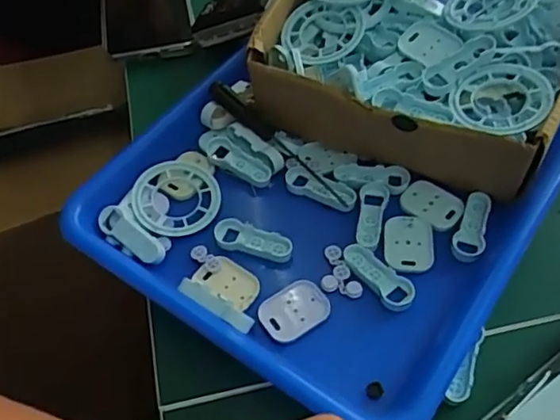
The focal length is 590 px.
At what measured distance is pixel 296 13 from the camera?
1.341ft

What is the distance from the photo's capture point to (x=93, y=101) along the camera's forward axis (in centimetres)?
75.1

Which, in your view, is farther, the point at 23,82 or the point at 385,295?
the point at 23,82

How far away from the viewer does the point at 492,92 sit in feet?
1.178

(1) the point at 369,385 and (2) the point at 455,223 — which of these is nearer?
(1) the point at 369,385

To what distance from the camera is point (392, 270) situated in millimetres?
352

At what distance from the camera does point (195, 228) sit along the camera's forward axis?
386mm

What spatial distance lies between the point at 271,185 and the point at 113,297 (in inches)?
6.59

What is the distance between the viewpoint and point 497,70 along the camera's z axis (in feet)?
1.178

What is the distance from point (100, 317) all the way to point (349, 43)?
279 millimetres

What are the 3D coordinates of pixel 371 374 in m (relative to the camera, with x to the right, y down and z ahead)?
(0.050, 0.089, 0.321)

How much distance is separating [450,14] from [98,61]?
0.537 m

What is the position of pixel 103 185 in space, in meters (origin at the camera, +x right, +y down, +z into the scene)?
(-0.115, -0.016, 0.385)

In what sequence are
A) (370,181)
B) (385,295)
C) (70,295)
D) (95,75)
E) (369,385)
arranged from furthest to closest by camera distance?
(95,75) > (70,295) > (370,181) > (385,295) > (369,385)

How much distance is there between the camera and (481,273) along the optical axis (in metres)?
0.341

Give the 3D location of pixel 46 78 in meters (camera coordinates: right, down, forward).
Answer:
(-0.312, -0.176, 0.789)

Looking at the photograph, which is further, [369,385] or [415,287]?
[415,287]

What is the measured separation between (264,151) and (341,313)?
0.123m

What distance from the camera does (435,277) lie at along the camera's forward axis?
356 millimetres

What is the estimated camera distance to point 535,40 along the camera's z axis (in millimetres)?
369

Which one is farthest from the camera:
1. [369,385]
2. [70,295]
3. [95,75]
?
[95,75]

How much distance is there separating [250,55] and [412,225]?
0.150 meters

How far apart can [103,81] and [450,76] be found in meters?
0.530
